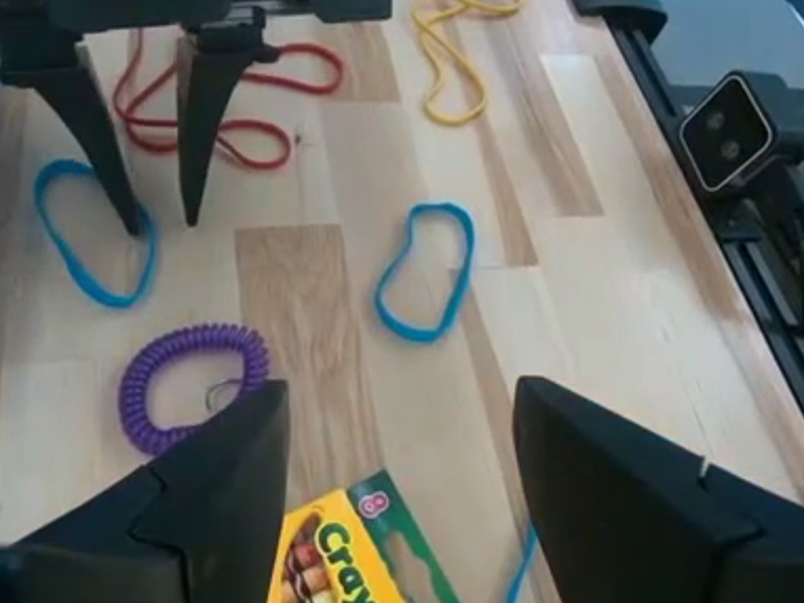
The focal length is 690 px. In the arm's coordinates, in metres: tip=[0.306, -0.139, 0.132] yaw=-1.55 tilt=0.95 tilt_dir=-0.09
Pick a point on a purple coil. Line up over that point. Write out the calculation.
Purple coil: at (193, 386)
Going straight down, the gripper lands at: (321, 578)
Gap right in the image ≈ -0.049 m
Gap up in the image ≈ 0.066 m
Image right, in the arm's axes = (cos(yaw), sin(yaw)) = (cos(-1.55), sin(-1.55)) = (0.021, -1.000)
Image up, in the arm's axes = (-sin(yaw), cos(yaw)) = (1.000, 0.021)
Move = gap right × image right + gap up × image up = -0.049 × (0.021, -1.000) + 0.066 × (1.000, 0.021) = (0.065, 0.050) m
New position = tip + move = (0.306, -0.139) + (0.065, 0.050) = (0.371, -0.089) m
Distance to move = √(0.065² + 0.050²) = 0.082 m
Lined up already (within 0.02 m)? 0.082 ≥ 0.02, so no
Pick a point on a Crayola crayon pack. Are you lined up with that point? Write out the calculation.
Crayola crayon pack: at (355, 578)
Going straight down, the gripper lands at: (321, 578)
Gap right in the image ≈ 0.011 m
Gap up in the image ≈ 0.001 m
Image right, in the arm's axes = (cos(yaw), sin(yaw)) = (cos(-1.55), sin(-1.55)) = (0.021, -1.000)
Image up, in the arm's axes = (-sin(yaw), cos(yaw)) = (1.000, 0.021)
Move = gap right × image right + gap up × image up = 0.011 × (0.021, -1.000) + 0.001 × (1.000, 0.021) = (0.001, -0.011) m
New position = tip + move = (0.306, -0.139) + (0.001, -0.011) = (0.307, -0.150) m
Distance to move = √(0.001² + (-0.011)²) = 0.011 m
Lined up (within 0.02 m)? 0.011 < 0.02, so yes
